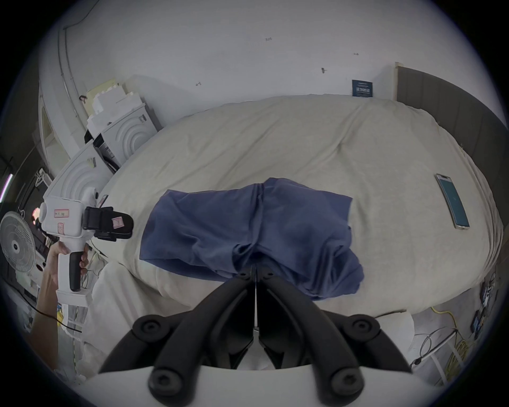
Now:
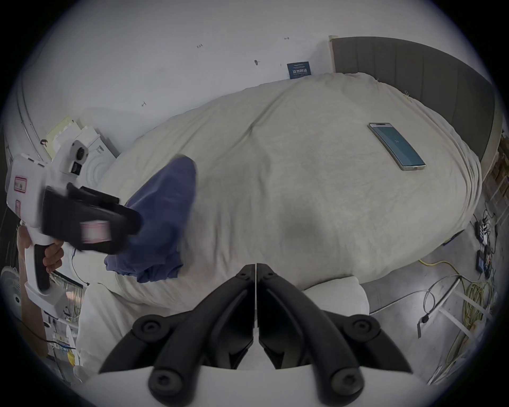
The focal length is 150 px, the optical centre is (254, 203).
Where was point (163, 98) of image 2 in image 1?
[220, 82]
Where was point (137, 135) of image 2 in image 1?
[184, 113]
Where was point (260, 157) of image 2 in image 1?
[356, 184]
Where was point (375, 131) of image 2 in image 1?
[440, 183]
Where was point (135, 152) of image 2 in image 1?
[184, 130]
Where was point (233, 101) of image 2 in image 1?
[303, 105]
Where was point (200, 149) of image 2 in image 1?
[281, 151]
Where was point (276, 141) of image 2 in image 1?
[368, 169]
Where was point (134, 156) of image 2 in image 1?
[183, 134]
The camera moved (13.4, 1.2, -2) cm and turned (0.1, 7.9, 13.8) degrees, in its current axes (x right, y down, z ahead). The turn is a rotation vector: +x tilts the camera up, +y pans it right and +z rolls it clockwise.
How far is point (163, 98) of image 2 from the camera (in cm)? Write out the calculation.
Match in image 1: (220, 82)
Lens distortion: too large to triangulate
Depth ≈ 88.0 cm
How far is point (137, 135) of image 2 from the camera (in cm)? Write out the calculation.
Match in image 1: (184, 113)
Lens distortion: too large to triangulate
Depth ≈ 106.9 cm
